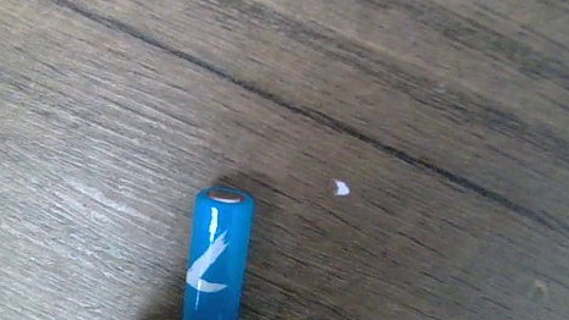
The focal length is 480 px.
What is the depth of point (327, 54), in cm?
7.9
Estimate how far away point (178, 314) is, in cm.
9.6
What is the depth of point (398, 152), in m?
0.082
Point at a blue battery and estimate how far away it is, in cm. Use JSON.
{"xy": [225, 209], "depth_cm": 7.9}
